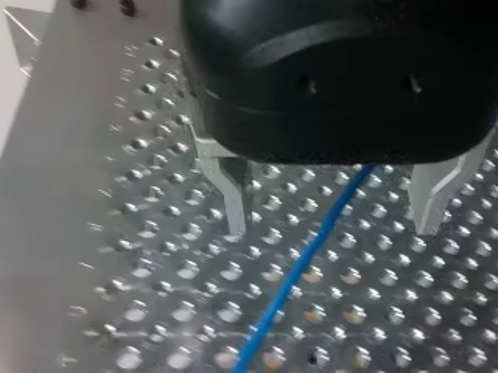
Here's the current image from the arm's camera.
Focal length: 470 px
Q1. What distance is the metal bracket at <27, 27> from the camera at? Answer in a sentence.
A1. It's 0.293 m away.

